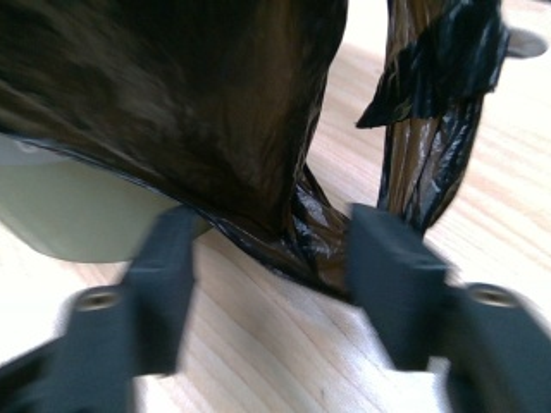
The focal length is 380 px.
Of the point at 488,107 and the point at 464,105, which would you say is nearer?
the point at 464,105

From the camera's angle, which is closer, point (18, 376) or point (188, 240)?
point (18, 376)

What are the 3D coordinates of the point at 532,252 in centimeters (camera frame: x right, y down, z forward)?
(11.8, 2.1, 18.4)

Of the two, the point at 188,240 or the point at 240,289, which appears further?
the point at 240,289

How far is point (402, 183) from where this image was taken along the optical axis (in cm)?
10.5

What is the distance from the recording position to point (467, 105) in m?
0.092

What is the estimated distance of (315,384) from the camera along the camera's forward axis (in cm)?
14.3

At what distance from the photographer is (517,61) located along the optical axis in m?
0.290

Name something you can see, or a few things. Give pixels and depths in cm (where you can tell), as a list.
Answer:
- black bin bag [160,112]
- waste bin [50,197]: 13.2 cm

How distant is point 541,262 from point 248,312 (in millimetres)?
134

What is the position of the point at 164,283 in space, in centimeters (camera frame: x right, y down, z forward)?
(-2.1, 1.4, 6.8)

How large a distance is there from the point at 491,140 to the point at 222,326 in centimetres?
19.1

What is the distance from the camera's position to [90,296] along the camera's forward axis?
0.064 m

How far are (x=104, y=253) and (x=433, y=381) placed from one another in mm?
147

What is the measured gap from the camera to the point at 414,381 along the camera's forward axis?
0.476ft

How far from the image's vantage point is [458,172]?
3.86 inches

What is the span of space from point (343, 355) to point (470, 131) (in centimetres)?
9.7

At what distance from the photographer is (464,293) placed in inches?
2.75
